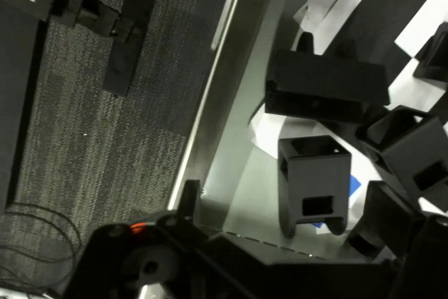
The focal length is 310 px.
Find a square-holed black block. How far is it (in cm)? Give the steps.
Position in the image: (409, 150)
Endpoints: (387, 114), (434, 186)
Size in the image = √((434 - 387)² + (186 - 114)²) = 86 px
Physical size ≈ 6.5 cm
Depth = focal length · physical size / size in the image = 310 · 6.5 / 86 = 23.4 cm
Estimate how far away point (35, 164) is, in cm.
99.6
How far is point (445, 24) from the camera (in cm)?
23.1
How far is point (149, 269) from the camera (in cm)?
11.4
